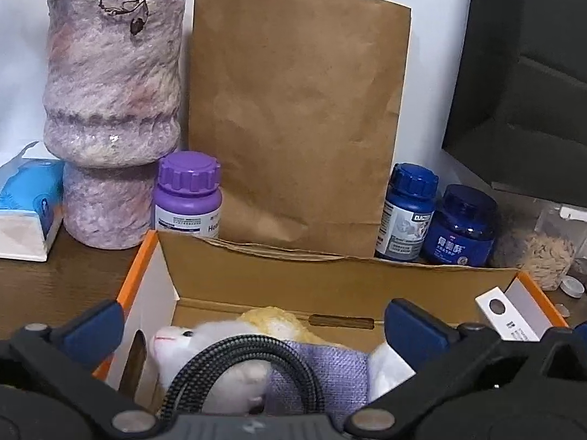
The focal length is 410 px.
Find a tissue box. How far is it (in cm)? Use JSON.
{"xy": [10, 215], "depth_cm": 31.6}
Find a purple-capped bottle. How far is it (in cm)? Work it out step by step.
Pixel: (189, 178)
Edges: (154, 189), (221, 196)
Span in the image = sqrt((221 - 154)**2 + (196 - 189)**2) = 67 px
True span ~ 5.9 cm
Depth = focal length * true span / span in the image = 410 * 5.9 / 67 = 36.1 cm
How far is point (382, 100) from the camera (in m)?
0.35
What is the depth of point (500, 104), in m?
0.32
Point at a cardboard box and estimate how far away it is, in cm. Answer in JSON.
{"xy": [182, 279], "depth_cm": 31.3}
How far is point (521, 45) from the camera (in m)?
0.28
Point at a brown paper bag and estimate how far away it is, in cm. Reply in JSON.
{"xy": [298, 72], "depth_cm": 34.0}
